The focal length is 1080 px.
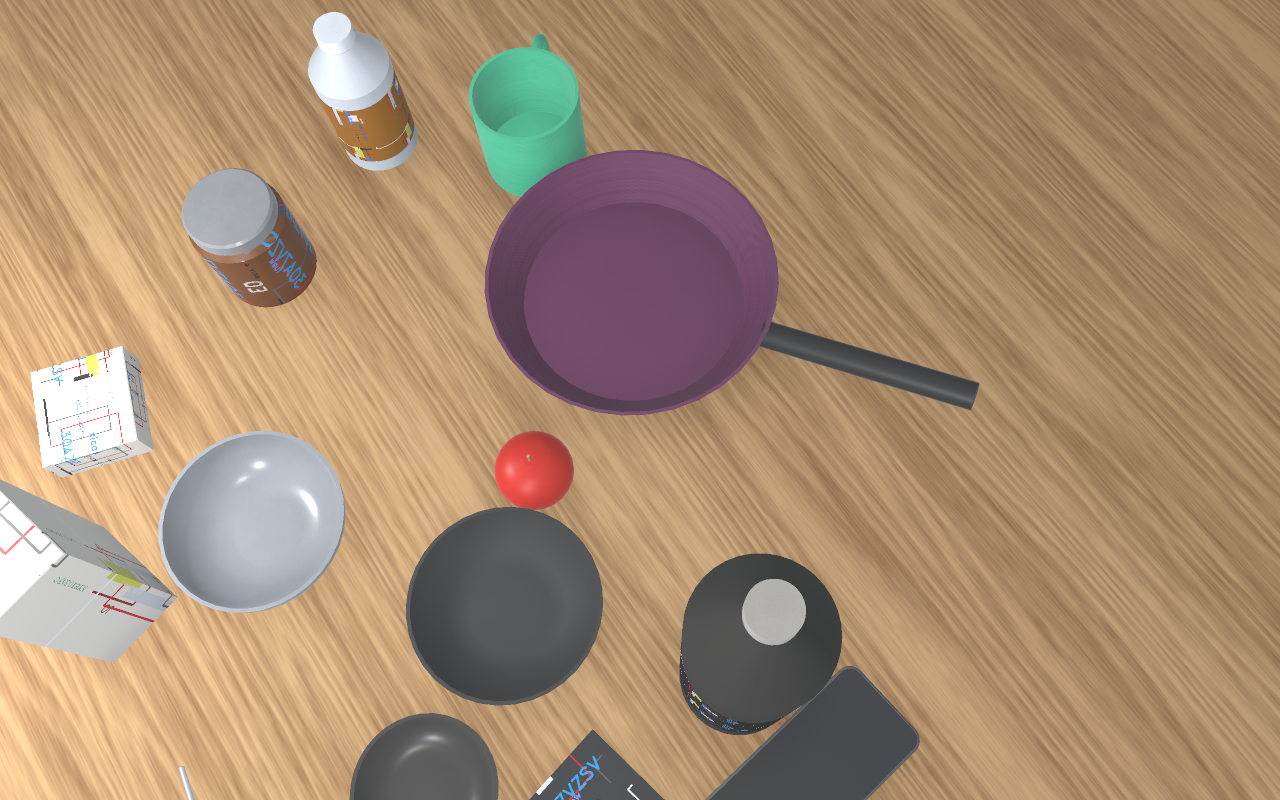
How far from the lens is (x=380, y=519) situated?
2.831 feet

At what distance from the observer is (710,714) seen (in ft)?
2.29

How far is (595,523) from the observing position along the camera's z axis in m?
0.86

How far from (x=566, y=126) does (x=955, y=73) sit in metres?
0.37

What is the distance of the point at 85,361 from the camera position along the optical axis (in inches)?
34.79

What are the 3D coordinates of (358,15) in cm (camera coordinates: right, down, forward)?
(-26.9, -36.7, 103.2)

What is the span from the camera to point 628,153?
0.92 meters

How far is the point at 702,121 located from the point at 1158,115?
40.9 centimetres

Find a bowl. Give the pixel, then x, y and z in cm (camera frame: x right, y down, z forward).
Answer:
(504, 606), at (-10.4, 15.9, 83.3)

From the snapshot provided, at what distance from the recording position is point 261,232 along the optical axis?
836 millimetres

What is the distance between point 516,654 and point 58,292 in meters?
0.52

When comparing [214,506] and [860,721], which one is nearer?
[860,721]

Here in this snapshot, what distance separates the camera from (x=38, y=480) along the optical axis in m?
0.88

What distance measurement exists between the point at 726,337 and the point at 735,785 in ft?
1.16

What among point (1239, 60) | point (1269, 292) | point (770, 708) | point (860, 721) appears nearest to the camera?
point (770, 708)

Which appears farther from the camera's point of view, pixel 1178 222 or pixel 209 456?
pixel 1178 222

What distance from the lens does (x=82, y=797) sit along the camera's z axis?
2.616ft

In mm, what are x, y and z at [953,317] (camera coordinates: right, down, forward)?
(264, -69, 909)
